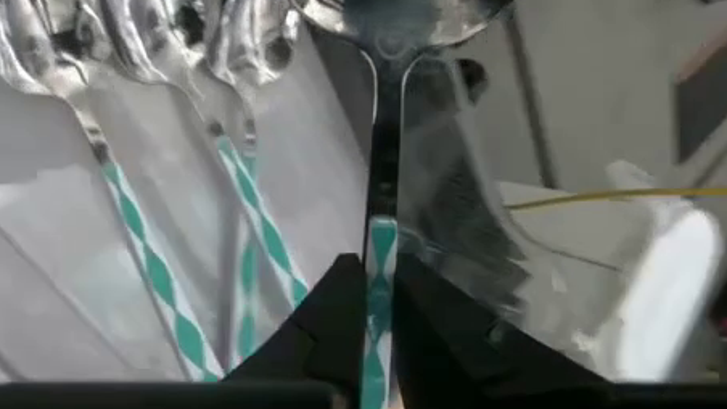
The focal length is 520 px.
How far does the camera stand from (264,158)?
0.23 m

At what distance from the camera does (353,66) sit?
0.24 metres

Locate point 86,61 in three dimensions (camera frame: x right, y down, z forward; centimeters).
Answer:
(-9.7, -5.0, 17.2)

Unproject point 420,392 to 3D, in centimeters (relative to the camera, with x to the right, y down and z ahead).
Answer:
(0.9, 2.9, 8.1)

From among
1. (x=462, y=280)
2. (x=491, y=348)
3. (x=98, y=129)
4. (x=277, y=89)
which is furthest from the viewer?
(x=462, y=280)

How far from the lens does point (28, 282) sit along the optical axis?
191 mm

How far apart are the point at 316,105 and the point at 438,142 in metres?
0.07

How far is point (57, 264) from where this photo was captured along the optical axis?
196mm

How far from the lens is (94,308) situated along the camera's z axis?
0.21 meters

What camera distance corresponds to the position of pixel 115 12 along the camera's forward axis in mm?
170

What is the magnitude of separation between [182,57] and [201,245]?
0.08m

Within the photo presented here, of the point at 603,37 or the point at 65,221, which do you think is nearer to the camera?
the point at 65,221

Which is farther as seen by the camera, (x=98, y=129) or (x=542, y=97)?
(x=542, y=97)

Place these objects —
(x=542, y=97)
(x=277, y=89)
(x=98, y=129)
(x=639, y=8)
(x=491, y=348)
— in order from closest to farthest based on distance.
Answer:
(x=491, y=348), (x=98, y=129), (x=277, y=89), (x=542, y=97), (x=639, y=8)

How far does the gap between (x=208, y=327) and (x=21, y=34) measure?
0.454 ft

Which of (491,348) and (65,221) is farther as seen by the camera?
(65,221)

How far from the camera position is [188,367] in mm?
231

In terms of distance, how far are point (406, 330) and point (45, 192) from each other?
6.42 inches

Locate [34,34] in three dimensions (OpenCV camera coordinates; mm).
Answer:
(-109, -56, 162)

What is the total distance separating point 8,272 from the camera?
186 mm

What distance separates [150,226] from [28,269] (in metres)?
0.05

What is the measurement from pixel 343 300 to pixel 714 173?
279.3cm

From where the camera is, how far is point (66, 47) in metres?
0.17
